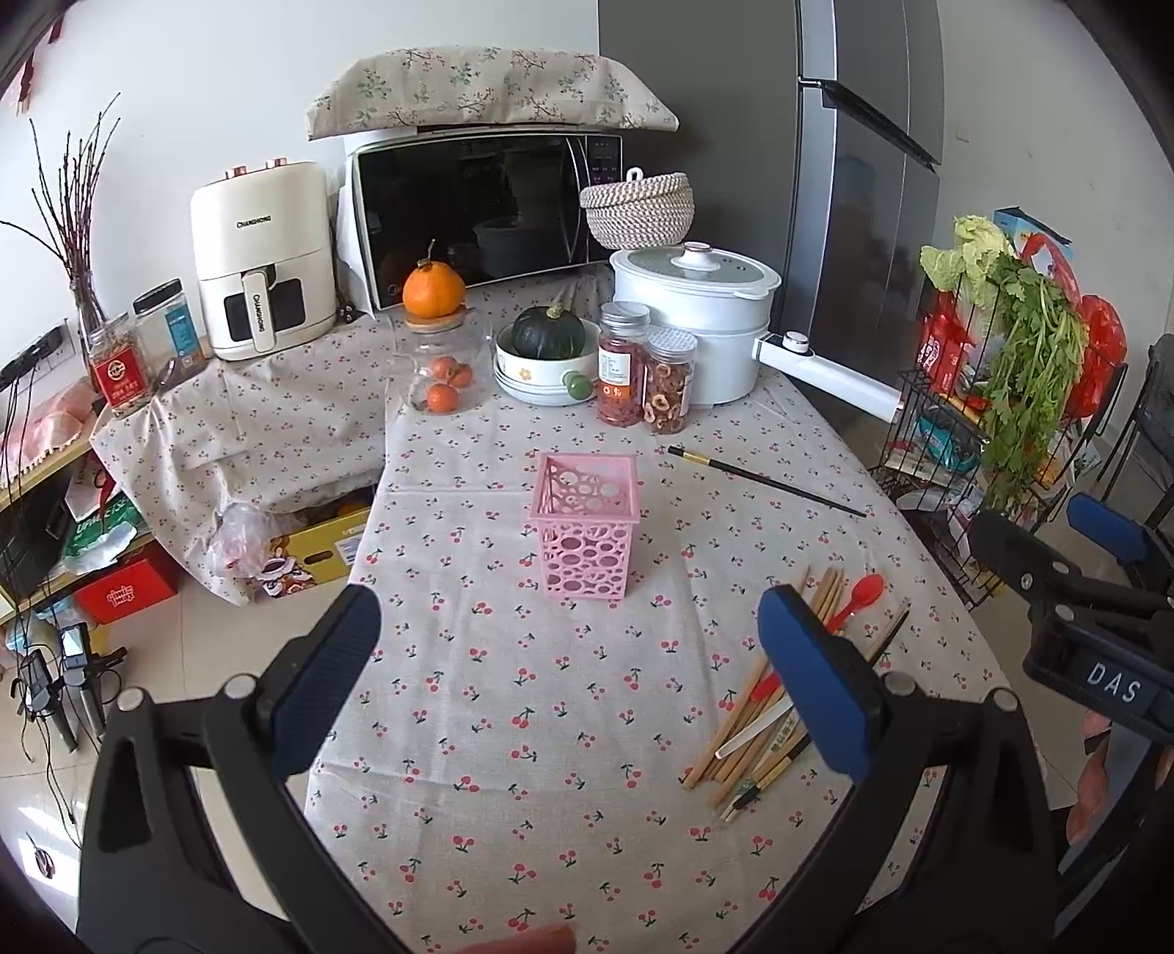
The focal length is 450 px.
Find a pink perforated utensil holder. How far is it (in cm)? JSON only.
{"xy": [585, 518], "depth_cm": 30.9}
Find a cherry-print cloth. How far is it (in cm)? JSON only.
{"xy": [495, 783], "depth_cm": 24.3}
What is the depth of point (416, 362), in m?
0.543
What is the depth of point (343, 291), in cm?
64.6
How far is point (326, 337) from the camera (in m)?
0.624
